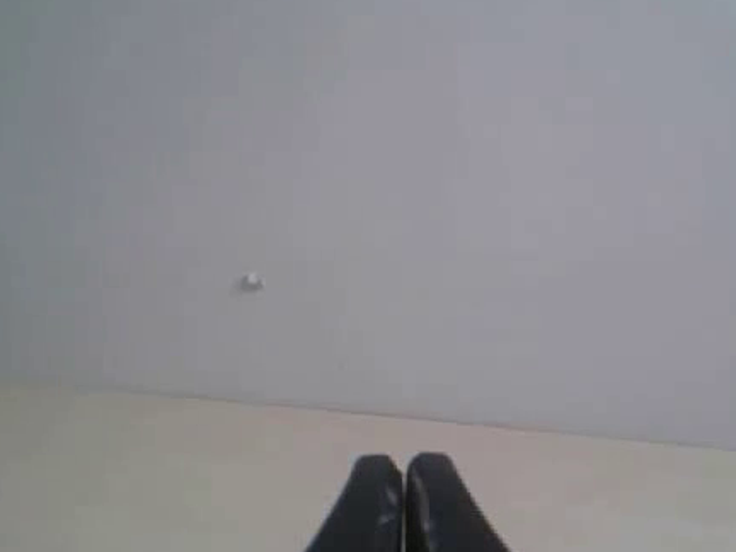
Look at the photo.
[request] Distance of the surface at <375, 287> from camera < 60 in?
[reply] yes
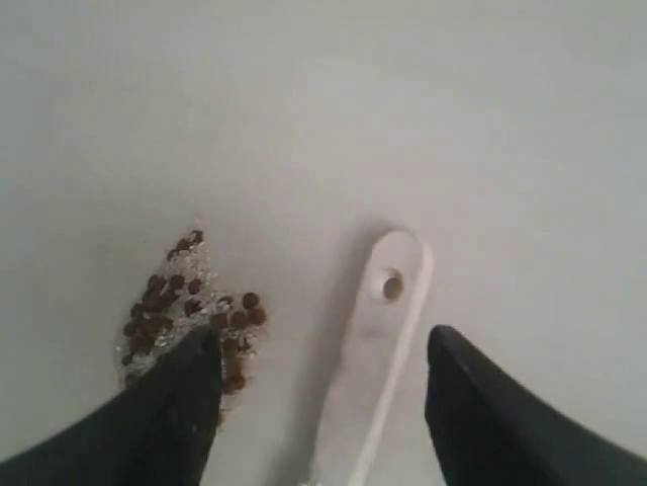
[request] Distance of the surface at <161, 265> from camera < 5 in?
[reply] no
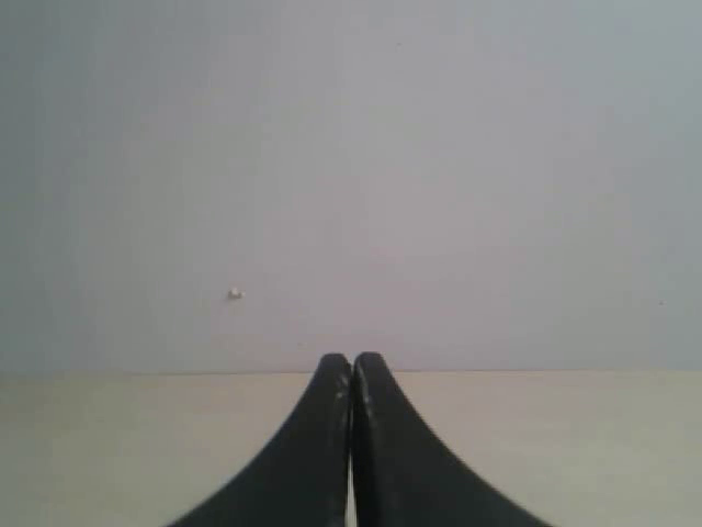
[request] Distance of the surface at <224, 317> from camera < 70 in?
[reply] yes
